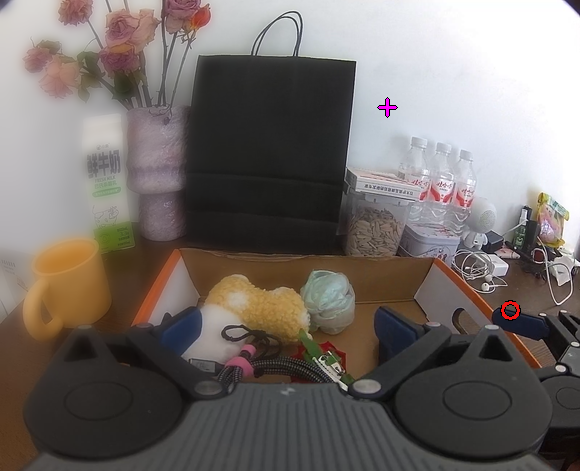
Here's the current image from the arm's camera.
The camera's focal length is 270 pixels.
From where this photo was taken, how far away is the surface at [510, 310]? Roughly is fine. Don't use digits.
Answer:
Sixteen centimetres
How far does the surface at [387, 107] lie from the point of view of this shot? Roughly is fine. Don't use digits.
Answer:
Forty-six centimetres
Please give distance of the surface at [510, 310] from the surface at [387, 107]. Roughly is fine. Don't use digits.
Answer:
Forty-four centimetres
